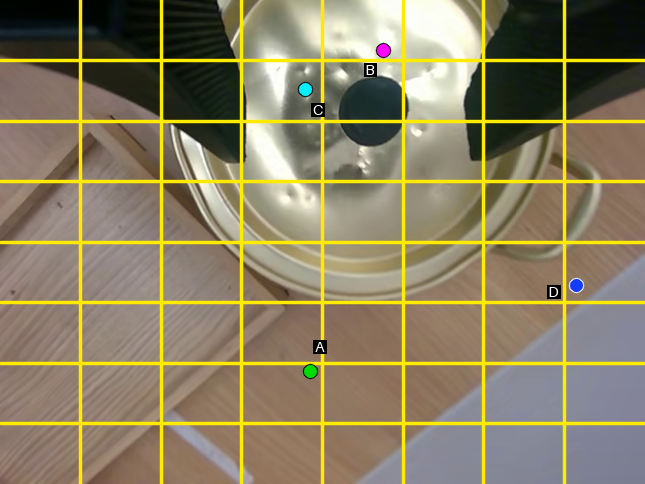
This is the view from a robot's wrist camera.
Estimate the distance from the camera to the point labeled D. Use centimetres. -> 26.8 centimeters.
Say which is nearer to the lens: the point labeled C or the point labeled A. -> The point labeled C.
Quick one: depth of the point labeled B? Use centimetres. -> 16.5 centimeters.
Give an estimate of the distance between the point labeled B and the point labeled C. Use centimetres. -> 3.7 centimeters.
